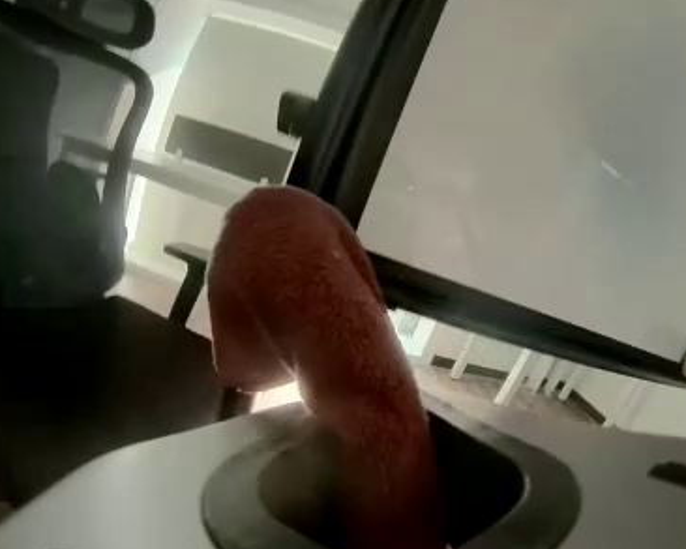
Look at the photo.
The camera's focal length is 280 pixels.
[INFO] measured depth of pixel (548, 83) (metres): 0.121
[INFO] closer to viewer pixel (323, 289) vs pixel (257, 68): pixel (323, 289)
[INFO] true distance pixel (548, 83) to pixel (323, 289) (metres): 0.178
[INFO] pixel (150, 345) distance to camera (metres): 0.655
